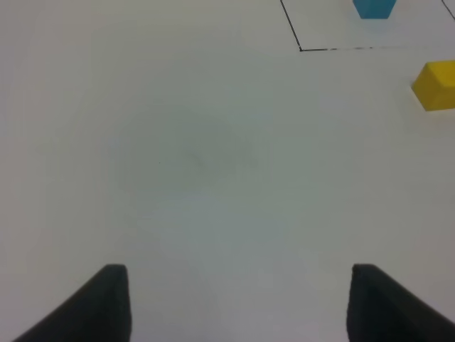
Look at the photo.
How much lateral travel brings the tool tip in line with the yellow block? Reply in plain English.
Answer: From here, 0.217 m to the right.
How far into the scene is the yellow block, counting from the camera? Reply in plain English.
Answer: Estimated at 0.469 m.
